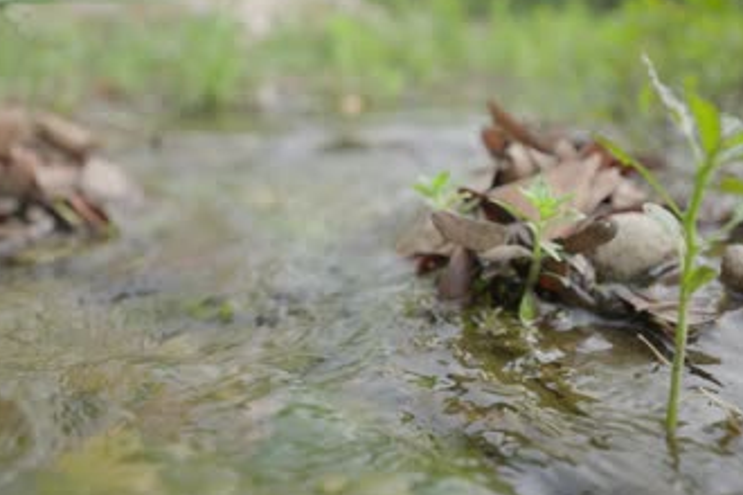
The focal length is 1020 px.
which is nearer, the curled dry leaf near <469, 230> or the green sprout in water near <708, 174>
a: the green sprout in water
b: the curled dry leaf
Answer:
a: the green sprout in water
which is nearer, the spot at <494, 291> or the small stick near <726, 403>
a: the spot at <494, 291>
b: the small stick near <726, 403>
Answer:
b: the small stick near <726, 403>
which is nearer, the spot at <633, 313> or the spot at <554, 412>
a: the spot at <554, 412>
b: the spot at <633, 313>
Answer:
a: the spot at <554, 412>
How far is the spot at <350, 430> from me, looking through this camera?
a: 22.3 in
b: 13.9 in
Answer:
a: 22.3 in
